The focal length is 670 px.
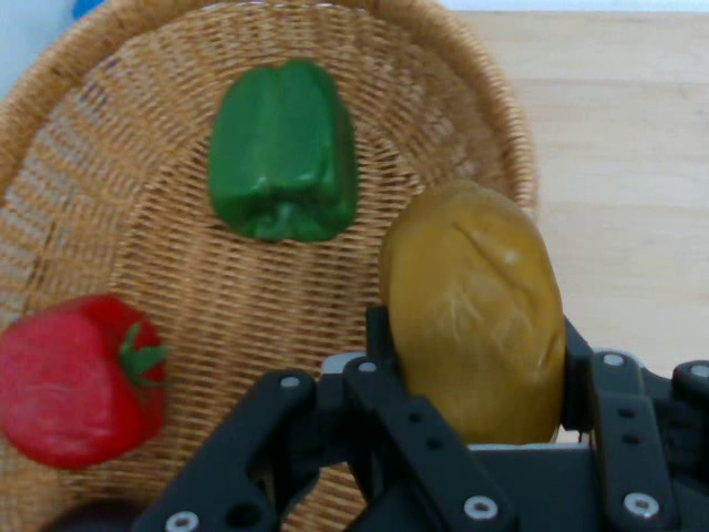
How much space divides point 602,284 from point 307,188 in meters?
0.15

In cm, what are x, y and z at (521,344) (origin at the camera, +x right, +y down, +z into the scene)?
(3.8, 1.8, 15.5)

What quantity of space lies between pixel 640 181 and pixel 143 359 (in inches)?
10.24

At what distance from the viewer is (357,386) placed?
0.14 meters

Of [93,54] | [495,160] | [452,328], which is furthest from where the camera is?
[93,54]

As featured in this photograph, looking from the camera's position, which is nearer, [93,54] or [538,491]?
[538,491]

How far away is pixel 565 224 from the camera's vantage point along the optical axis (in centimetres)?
34.3

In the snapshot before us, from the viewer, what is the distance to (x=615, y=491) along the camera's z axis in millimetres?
96

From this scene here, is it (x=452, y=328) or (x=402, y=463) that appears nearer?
(x=402, y=463)

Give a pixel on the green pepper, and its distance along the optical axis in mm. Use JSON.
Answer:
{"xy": [284, 150], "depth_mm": 305}

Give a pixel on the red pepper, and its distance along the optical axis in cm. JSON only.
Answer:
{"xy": [76, 376], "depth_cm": 28.2}

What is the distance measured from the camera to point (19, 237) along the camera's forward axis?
1.146 feet

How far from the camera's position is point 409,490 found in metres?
0.10

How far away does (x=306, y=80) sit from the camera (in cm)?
31.8

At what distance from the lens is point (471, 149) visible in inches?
12.80

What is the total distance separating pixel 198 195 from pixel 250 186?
8.4 cm

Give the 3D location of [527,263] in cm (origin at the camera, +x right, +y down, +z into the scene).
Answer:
(4.2, 0.0, 16.3)

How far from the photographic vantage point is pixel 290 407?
0.13m

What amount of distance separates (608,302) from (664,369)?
0.04 metres
